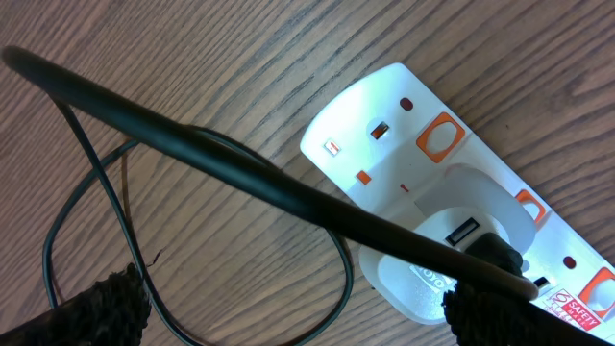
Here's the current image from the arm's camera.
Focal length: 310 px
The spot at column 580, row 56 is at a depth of 149 mm.
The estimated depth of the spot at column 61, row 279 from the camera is 251 mm.
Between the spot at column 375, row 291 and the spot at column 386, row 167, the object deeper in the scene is the spot at column 375, row 291.
